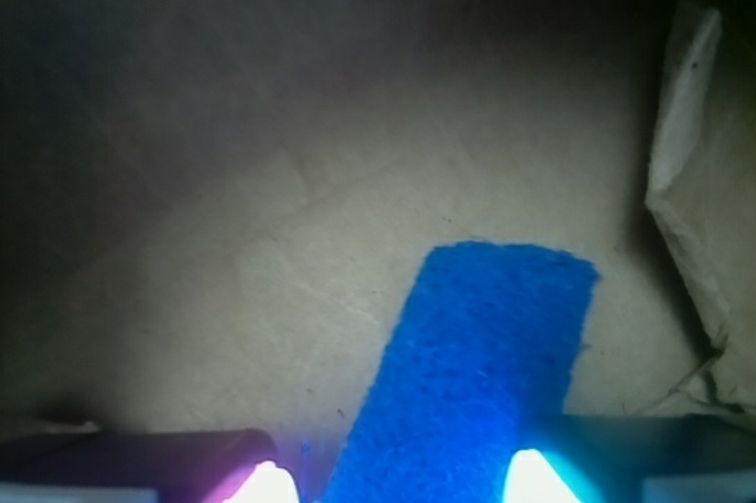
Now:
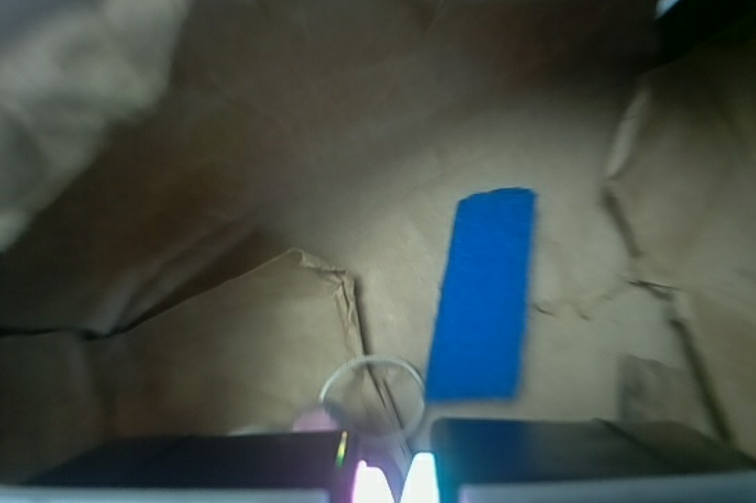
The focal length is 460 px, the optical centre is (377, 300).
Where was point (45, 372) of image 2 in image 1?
out of view
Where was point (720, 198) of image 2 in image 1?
out of view
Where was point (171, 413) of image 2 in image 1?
out of view
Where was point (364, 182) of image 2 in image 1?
[148, 226]
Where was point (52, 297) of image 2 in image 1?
out of view
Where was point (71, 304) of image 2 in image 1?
out of view
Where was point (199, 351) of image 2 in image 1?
out of view
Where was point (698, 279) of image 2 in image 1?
out of view
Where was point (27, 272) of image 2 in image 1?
out of view
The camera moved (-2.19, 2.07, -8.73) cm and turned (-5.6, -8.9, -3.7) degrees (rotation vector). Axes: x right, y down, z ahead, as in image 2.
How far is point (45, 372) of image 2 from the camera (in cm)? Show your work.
In image 1: out of view, so can't triangulate
Depth by eye ≈ 13.5 cm
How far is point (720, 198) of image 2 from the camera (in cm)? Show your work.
In image 1: out of view, so can't triangulate
Depth by eye ≈ 15.0 cm
